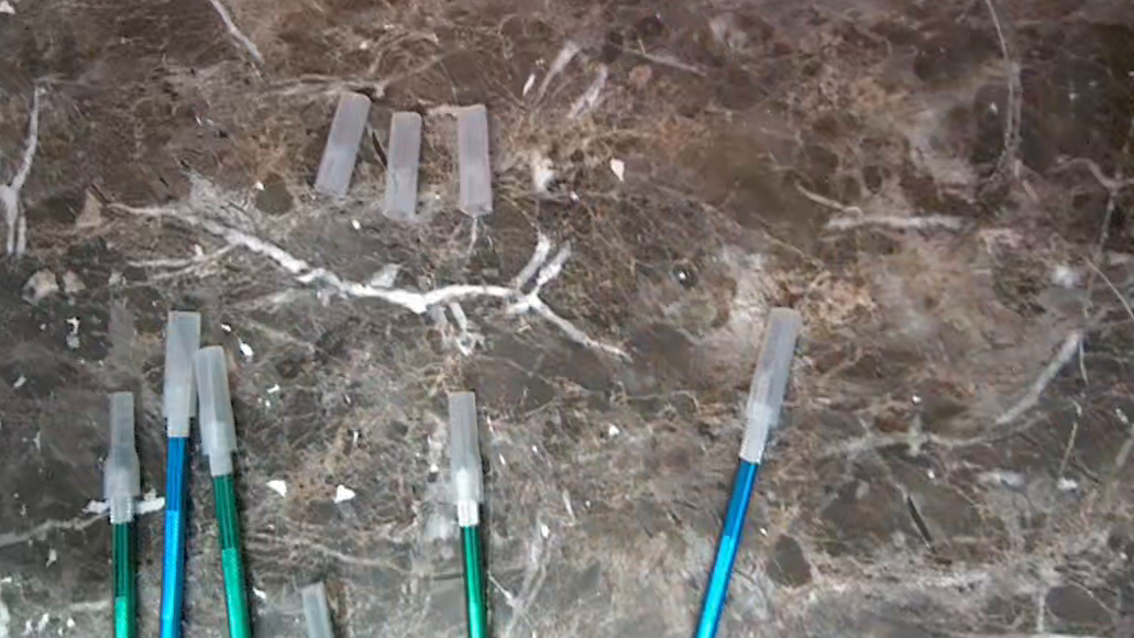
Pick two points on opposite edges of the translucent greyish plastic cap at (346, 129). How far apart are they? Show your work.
True span ~ 4.2 cm
Edges: (328, 194), (357, 91)
Apparent span = sqrt((357 - 328)**2 + (194 - 91)**2) = 107 px
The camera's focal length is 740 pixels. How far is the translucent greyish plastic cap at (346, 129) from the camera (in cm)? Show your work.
Depth = focal length * true span / apparent span = 740 * 4.2 / 107 = 29.0 cm
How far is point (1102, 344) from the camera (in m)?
0.27
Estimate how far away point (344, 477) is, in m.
0.30
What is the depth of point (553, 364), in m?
0.29
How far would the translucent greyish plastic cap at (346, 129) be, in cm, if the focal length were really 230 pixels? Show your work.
Depth = focal length * true span / apparent span = 230 * 4.2 / 107 = 9.0 cm
